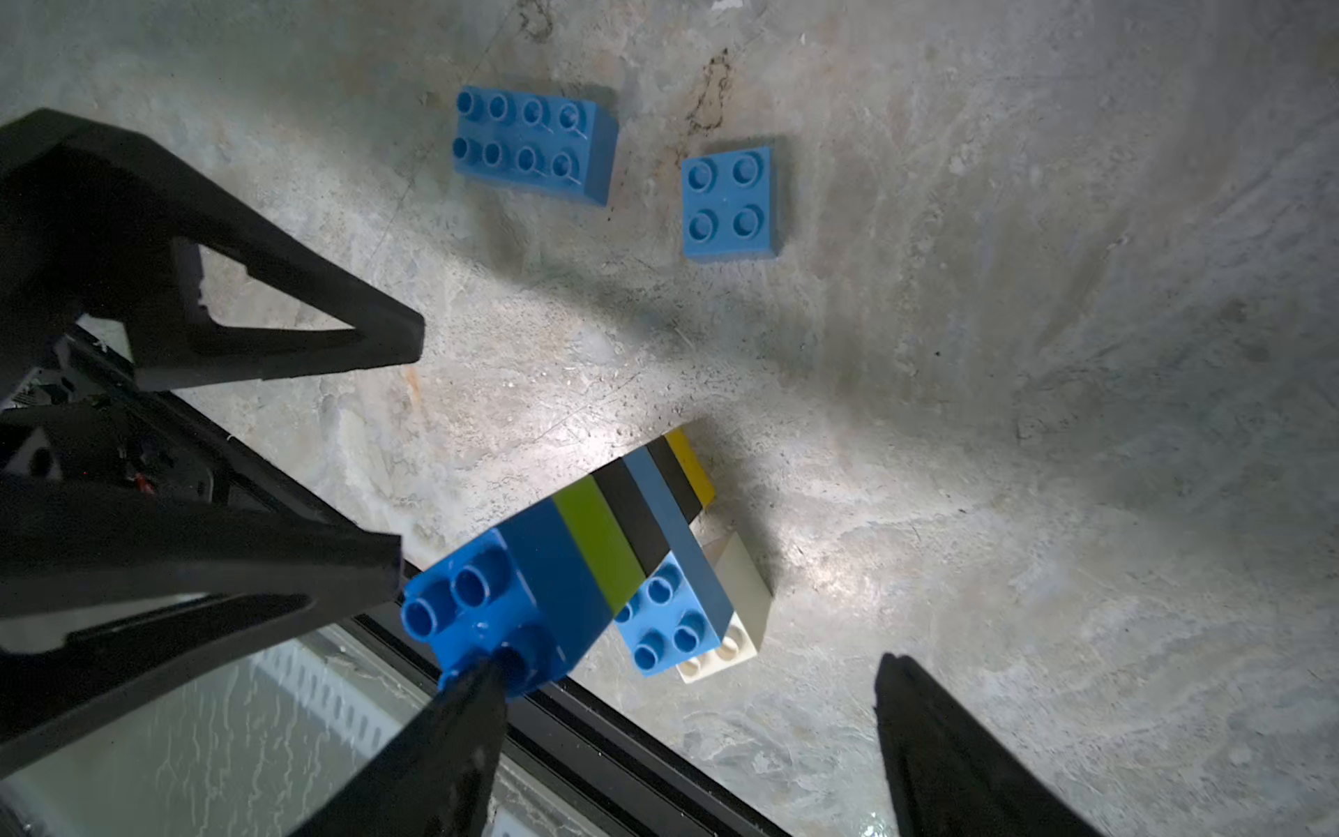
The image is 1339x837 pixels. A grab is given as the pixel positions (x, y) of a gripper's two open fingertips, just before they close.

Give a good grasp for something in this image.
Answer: [[664, 219], [807, 206]]

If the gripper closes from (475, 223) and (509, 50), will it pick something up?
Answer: Yes

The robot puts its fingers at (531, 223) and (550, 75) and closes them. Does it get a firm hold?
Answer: Yes

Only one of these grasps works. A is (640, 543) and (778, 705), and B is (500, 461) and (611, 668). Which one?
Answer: B

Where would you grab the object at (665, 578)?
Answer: [[455, 505], [634, 671]]

